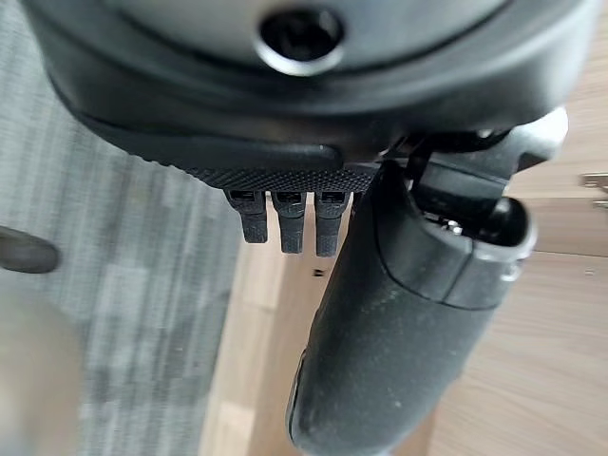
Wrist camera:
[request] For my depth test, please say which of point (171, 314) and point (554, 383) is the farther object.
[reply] Point (171, 314).
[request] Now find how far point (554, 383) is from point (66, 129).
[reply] 91.1 centimetres.
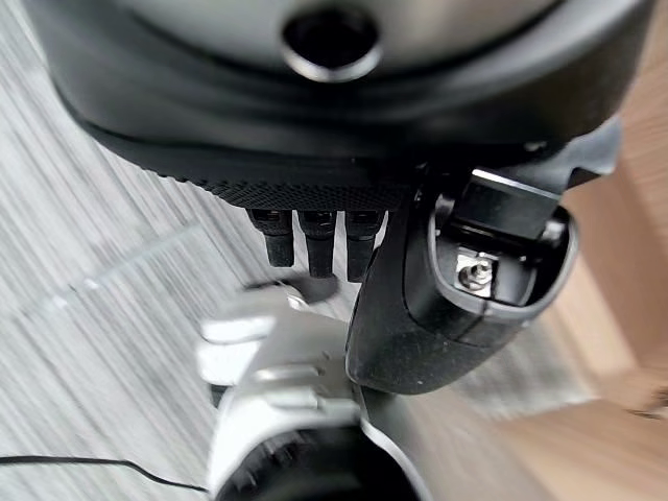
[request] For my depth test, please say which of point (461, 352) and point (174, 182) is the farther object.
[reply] Point (174, 182).
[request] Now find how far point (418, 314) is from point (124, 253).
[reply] 53.2 centimetres.
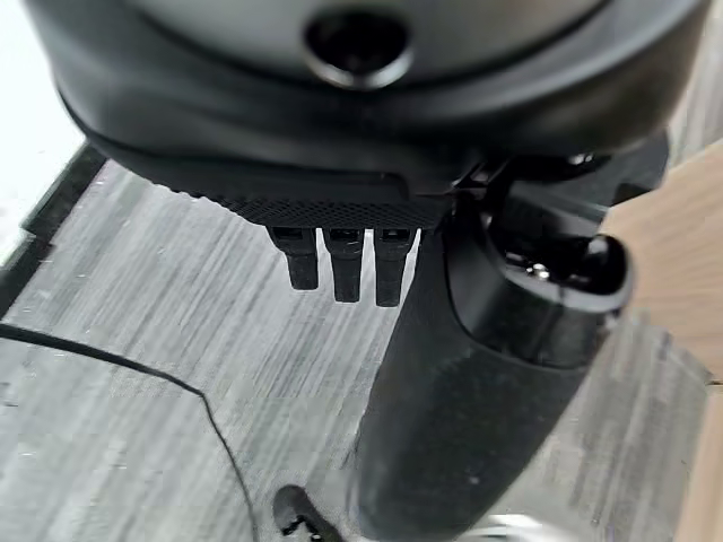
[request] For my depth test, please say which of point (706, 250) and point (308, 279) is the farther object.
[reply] Point (706, 250).
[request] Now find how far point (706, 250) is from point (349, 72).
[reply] 49.8 centimetres.
